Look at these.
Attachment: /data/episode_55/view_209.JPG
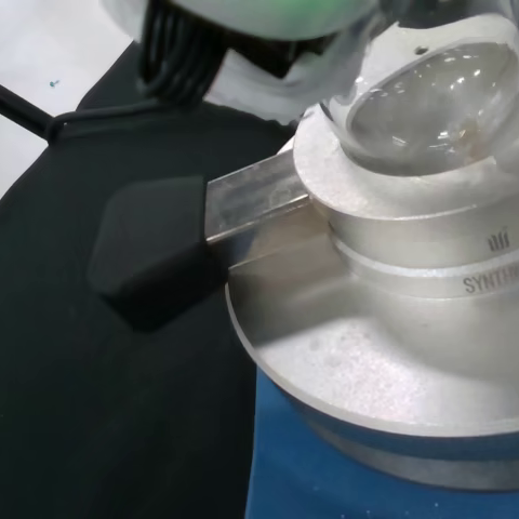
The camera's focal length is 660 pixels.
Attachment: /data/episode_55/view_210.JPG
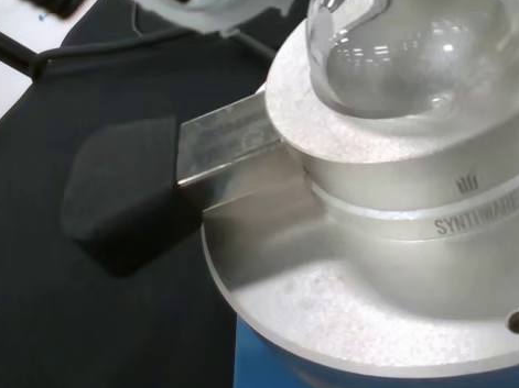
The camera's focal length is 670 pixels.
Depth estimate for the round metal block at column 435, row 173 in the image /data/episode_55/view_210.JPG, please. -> 14.2 centimeters
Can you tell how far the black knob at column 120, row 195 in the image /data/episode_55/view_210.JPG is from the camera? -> 16.8 centimeters
